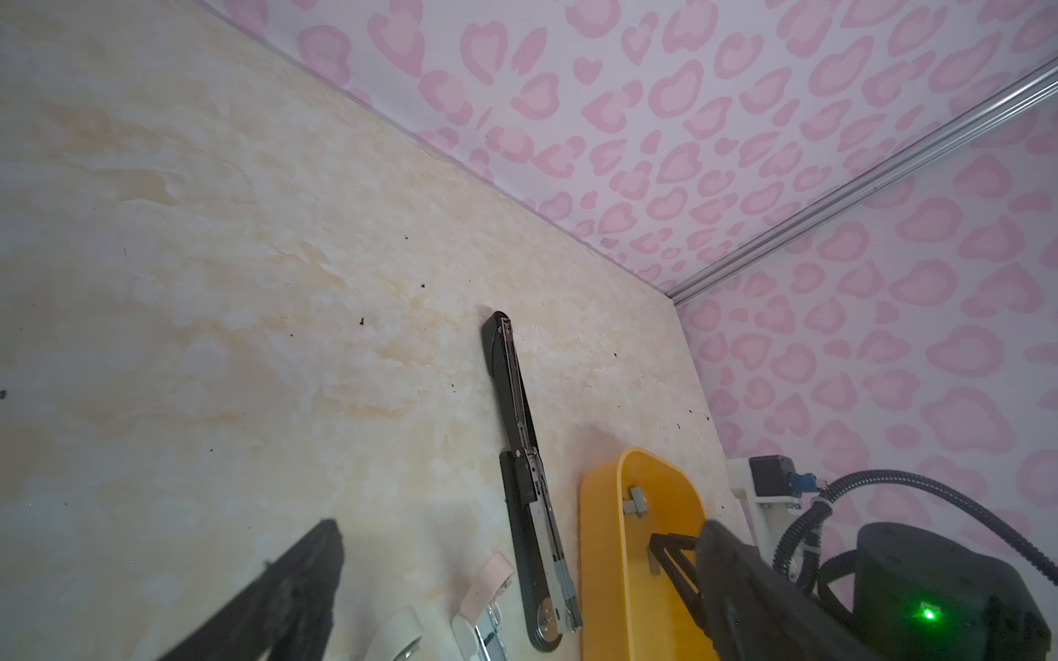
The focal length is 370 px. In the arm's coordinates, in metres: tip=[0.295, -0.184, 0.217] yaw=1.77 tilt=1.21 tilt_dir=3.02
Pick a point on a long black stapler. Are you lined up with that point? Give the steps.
Long black stapler: at (545, 579)
Going straight down, the gripper lands at: (288, 589)
Offset right in the image ≈ 0.196 m
Offset up in the image ≈ 0.009 m
Image right, in the arm's axes = (cos(yaw), sin(yaw)) = (cos(1.77), sin(1.77)) = (-0.198, 0.980)
Image up, in the arm's axes = (-sin(yaw), cos(yaw)) = (-0.980, -0.198)
Move = offset right · image right + offset up · image up = 0.196 · (-0.198, 0.980) + 0.009 · (-0.980, -0.198) = (-0.048, 0.190) m
Target = tip + move = (0.295, -0.184) + (-0.048, 0.190) = (0.247, 0.006) m
Length of the move = √((-0.048)² + 0.190²) = 0.196 m
Lined up (within 0.02 m)? 0.196 ≥ 0.02, so no
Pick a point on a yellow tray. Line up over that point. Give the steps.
Yellow tray: at (619, 579)
Going straight down, the gripper lands at: (288, 589)
Offset right in the image ≈ 0.237 m
Offset up in the image ≈ 0.008 m
Image right, in the arm's axes = (cos(yaw), sin(yaw)) = (cos(1.77), sin(1.77)) = (-0.198, 0.980)
Image up, in the arm's axes = (-sin(yaw), cos(yaw)) = (-0.980, -0.198)
Move = offset right · image right + offset up · image up = 0.237 · (-0.198, 0.980) + 0.008 · (-0.980, -0.198) = (-0.055, 0.231) m
Target = tip + move = (0.295, -0.184) + (-0.055, 0.231) = (0.240, 0.047) m
Length of the move = √((-0.055)² + 0.231²) = 0.237 m
Already lined up (within 0.02 m)? 0.237 ≥ 0.02, so no
